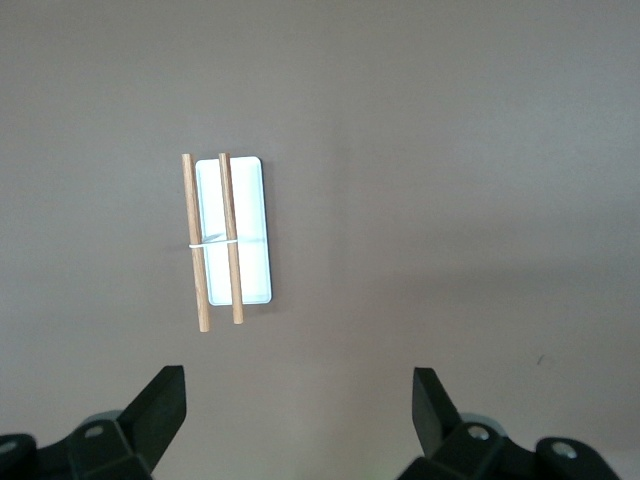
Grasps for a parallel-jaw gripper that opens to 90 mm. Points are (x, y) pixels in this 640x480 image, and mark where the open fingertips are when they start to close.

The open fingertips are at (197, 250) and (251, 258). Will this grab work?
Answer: Yes

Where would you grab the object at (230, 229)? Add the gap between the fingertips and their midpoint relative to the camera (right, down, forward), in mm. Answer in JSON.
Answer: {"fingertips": [[199, 238], [250, 242]], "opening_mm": 77, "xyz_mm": [-147, -6, 580]}

